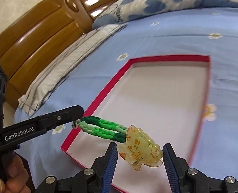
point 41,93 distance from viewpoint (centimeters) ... 54.4
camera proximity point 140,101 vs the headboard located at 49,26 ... point 140,101
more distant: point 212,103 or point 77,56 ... point 77,56
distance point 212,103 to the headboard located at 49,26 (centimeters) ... 113.5
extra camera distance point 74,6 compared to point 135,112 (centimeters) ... 70.2
